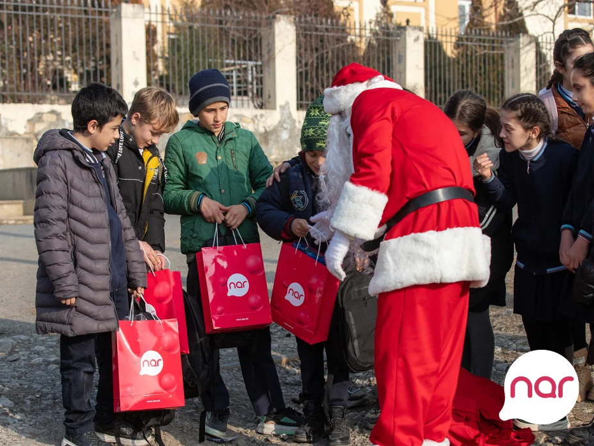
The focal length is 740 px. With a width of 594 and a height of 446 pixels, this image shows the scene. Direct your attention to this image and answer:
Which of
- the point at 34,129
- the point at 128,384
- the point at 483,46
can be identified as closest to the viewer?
the point at 128,384

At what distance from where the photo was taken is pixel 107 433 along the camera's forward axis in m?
3.73

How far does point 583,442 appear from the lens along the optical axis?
3617mm

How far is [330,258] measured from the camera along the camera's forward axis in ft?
9.67

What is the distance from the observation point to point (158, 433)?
372 cm

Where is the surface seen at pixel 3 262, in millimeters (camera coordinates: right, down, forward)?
(-3556, 474, 8933)

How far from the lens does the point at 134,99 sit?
13.6 ft

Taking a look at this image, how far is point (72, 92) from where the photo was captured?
1558 cm

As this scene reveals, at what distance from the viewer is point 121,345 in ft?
11.5

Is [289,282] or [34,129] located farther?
[34,129]

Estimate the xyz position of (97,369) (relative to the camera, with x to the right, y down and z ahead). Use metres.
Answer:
(-1.31, 0.97, 4.85)

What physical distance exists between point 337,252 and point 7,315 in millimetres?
4258

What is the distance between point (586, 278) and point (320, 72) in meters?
13.8

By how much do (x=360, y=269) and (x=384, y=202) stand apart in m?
0.82

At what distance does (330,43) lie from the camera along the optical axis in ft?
53.9

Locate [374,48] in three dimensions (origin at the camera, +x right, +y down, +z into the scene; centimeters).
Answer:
(181, -406, 1718)

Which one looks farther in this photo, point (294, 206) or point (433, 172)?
point (294, 206)

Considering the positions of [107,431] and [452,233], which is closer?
[452,233]

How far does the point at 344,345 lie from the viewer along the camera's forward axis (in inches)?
143

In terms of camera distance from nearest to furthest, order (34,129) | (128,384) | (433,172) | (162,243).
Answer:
(433,172) → (128,384) → (162,243) → (34,129)

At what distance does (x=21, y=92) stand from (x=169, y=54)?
305 centimetres

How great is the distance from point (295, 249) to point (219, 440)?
1.09 metres

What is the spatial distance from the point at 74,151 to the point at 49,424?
155cm
